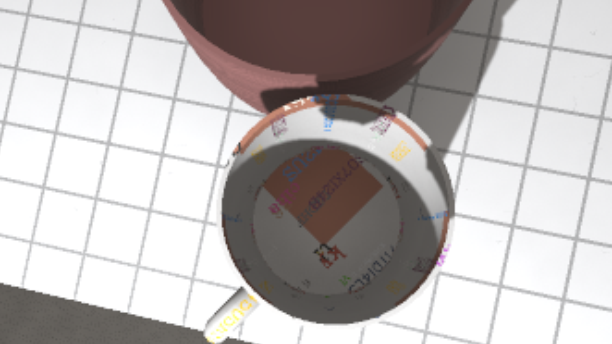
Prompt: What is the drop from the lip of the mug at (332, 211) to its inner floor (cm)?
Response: 8.1 cm

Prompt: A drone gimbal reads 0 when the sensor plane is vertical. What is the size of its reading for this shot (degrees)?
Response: 82 degrees

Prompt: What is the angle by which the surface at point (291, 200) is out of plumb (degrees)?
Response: 90 degrees

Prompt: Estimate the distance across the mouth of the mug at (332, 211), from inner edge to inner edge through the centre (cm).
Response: 7.7 cm

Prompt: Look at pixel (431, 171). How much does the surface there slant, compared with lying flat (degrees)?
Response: 89 degrees

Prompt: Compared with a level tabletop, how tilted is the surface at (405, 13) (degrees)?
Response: 0 degrees

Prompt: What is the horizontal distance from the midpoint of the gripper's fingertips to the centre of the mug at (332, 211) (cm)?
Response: 5.8 cm

